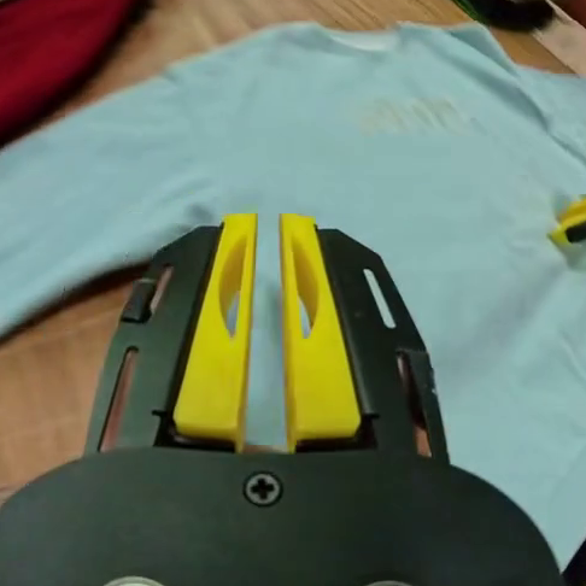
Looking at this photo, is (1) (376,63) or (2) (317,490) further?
(1) (376,63)

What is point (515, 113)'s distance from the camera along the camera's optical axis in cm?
53.1

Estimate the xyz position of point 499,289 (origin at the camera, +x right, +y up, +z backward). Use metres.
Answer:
(0.256, -0.006, -0.384)

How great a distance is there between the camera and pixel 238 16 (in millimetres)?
508

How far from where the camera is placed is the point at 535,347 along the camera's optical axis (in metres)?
0.374

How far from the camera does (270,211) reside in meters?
0.355

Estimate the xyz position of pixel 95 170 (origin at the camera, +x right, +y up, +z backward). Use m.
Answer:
(-0.237, 0.139, -0.346)

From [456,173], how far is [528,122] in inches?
11.66

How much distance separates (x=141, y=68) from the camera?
1.394 ft

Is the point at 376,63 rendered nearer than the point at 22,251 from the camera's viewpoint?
No

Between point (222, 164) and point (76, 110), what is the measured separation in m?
0.255

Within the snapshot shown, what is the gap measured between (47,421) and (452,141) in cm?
62.6

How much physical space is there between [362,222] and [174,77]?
1.089 feet

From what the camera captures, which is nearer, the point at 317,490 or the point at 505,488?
the point at 317,490

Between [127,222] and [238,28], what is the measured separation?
0.456 m

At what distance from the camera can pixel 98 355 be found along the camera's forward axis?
289 mm

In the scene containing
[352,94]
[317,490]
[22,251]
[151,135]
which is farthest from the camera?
[352,94]

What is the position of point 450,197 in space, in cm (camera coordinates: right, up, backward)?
(21.3, 12.0, -42.0)

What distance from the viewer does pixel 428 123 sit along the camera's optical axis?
1.540 ft

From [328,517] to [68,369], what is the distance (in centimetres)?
31.4

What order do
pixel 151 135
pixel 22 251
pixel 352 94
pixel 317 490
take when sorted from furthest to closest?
pixel 352 94, pixel 151 135, pixel 22 251, pixel 317 490

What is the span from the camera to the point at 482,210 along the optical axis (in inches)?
16.61

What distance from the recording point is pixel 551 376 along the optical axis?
0.368 meters
